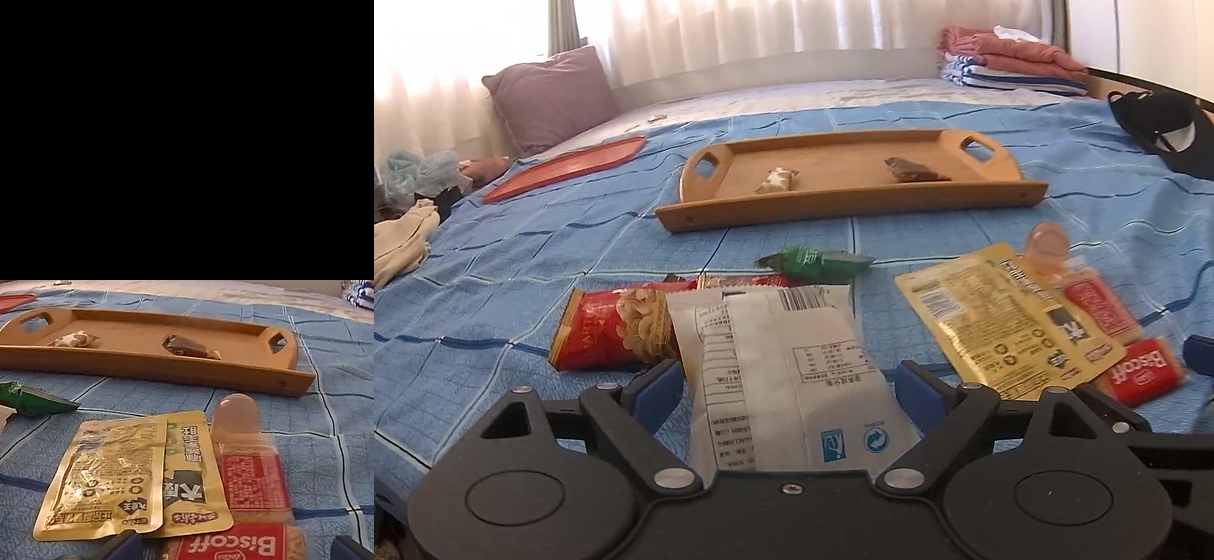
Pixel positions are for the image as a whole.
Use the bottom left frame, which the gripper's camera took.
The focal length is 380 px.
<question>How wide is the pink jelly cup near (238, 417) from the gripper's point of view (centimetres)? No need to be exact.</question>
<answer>Probably around 3 cm.</answer>
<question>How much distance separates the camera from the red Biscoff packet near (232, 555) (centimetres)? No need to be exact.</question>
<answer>Roughly 15 cm.</answer>
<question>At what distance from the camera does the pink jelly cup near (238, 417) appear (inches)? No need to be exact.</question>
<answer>10 in or so.</answer>
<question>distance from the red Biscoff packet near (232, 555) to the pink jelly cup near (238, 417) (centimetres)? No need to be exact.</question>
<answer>The distance is about 12 cm.</answer>
